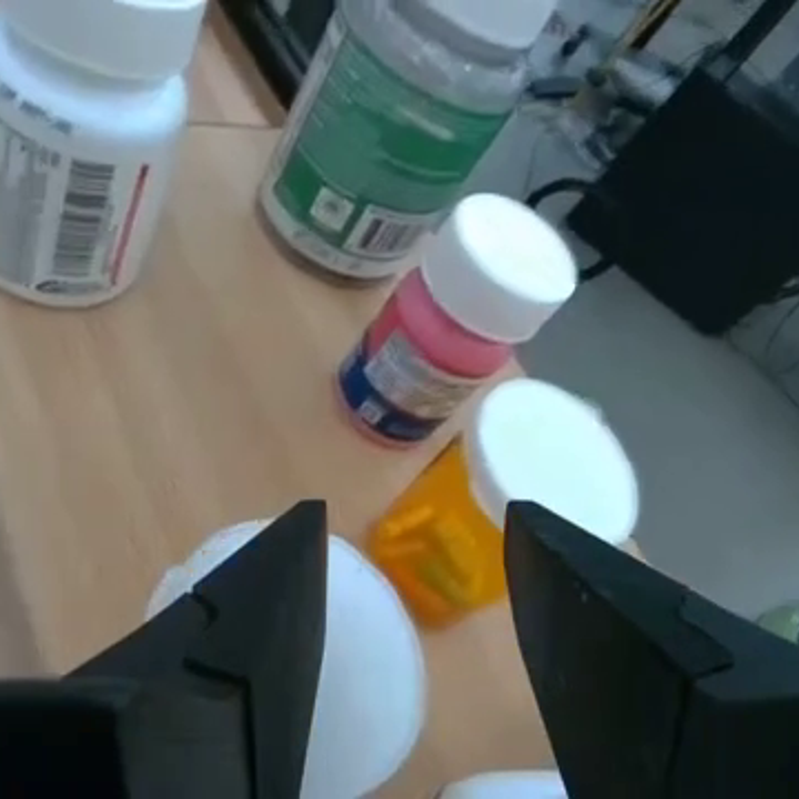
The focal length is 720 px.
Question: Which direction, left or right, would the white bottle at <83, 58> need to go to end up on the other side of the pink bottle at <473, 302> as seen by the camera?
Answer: right

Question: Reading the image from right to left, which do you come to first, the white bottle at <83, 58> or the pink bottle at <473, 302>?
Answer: the pink bottle

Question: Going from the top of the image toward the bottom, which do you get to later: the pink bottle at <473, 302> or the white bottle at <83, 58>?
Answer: the pink bottle

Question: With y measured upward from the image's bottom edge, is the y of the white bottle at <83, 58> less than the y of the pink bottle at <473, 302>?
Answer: no

